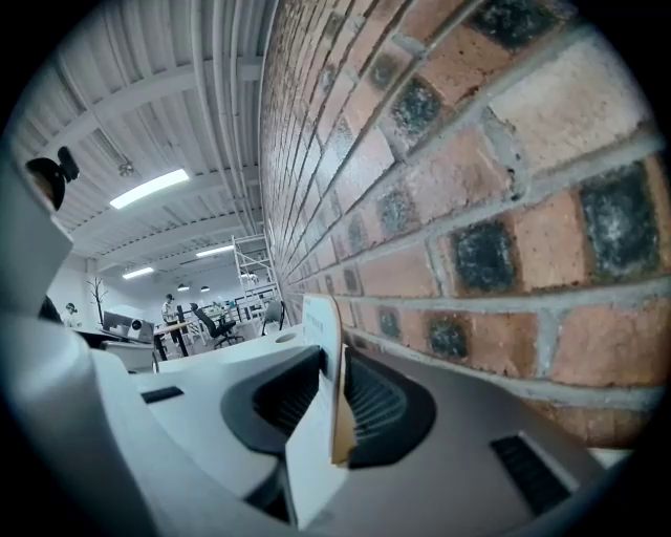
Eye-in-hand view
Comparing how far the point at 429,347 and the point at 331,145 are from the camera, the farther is the point at 331,145.
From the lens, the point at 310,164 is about 28.0 centimeters away.
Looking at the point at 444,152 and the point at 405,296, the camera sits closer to the point at 444,152.
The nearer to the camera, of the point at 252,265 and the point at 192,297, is the point at 252,265.
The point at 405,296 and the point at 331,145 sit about 22.6 centimeters from each other.
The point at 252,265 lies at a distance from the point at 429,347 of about 300.7 centimeters.
